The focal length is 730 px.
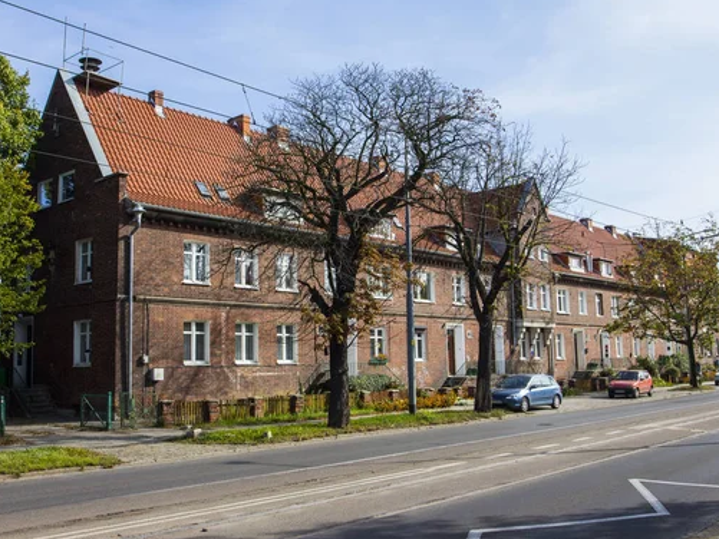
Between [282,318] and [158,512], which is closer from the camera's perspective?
[158,512]

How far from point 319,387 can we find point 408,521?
21507 mm

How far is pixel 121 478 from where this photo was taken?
13.3 m

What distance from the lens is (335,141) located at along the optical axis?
68.1 ft

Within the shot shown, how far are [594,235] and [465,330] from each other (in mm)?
23698

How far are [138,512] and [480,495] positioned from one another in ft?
15.0

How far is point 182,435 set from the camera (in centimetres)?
2024

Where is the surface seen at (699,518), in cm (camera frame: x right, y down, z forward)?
(395, 289, 859)

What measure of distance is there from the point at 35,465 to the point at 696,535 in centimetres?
1227

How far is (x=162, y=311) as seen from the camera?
83.2ft

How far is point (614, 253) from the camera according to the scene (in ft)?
196

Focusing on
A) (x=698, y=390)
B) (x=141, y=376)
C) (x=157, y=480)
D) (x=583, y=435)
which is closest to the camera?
(x=157, y=480)

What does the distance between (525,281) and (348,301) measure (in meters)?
26.4

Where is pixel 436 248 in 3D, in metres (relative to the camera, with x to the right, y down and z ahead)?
(4.03, -1.08, 38.11)

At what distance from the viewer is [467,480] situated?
11.4m

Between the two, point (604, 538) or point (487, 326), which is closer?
point (604, 538)

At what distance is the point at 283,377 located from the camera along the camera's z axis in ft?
95.4

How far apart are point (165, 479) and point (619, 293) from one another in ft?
161

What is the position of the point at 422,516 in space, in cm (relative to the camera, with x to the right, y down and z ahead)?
(75, 296, 875)

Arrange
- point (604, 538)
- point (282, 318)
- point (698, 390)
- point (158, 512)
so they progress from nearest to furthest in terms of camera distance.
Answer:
point (604, 538) → point (158, 512) → point (282, 318) → point (698, 390)

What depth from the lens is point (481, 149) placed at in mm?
24302

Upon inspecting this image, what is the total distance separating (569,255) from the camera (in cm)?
5084
